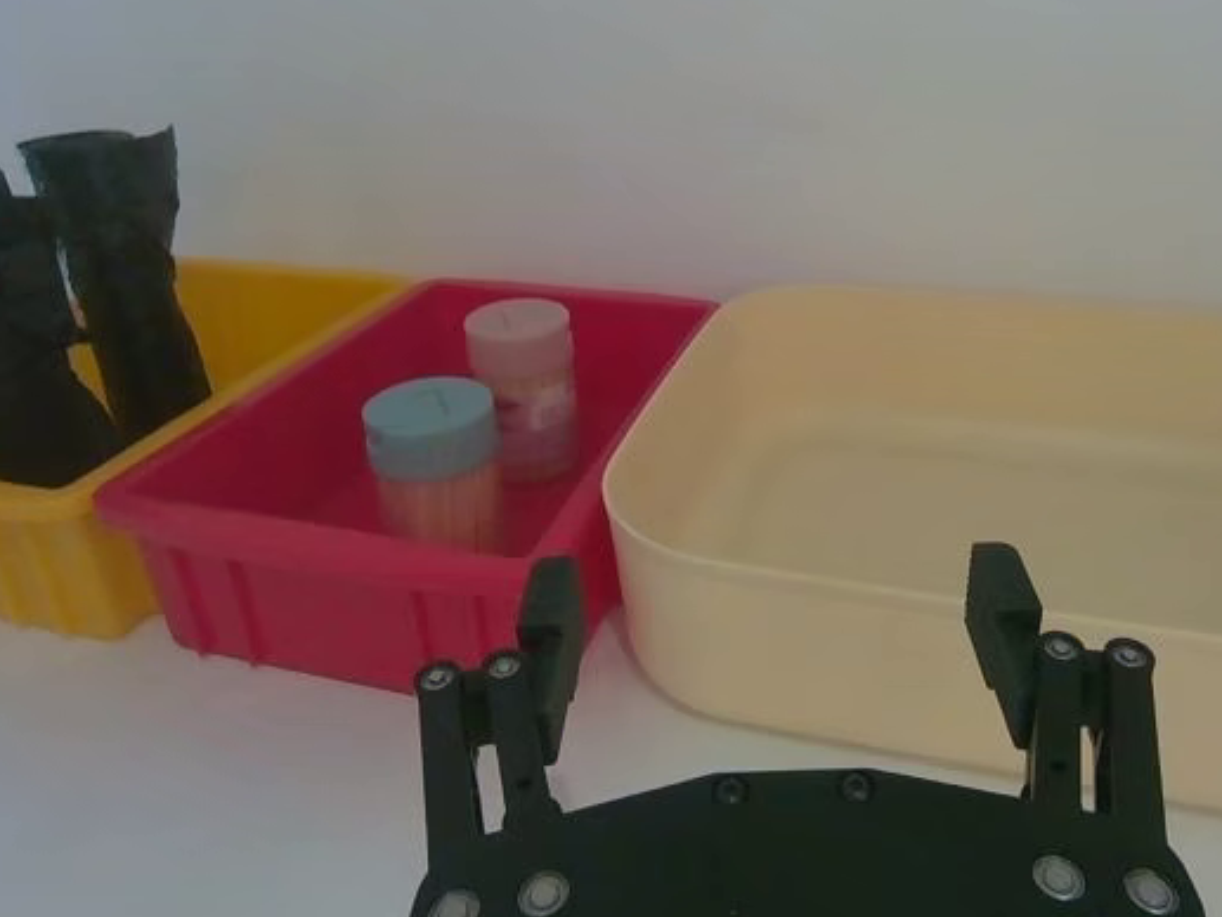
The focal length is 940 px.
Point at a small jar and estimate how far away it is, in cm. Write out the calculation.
Location: (433, 428)
Endpoints: (372, 469), (497, 462)
Size in the image = sqrt((497 - 372)**2 + (469 - 462)**2) = 125 px
Actual size ~ 4.6 cm
Distance from the camera = focal length * actual size / size in the image = 940 * 4.6 / 125 = 34.6 cm
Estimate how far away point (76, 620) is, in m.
0.36
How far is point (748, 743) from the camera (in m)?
0.32
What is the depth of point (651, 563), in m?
0.29
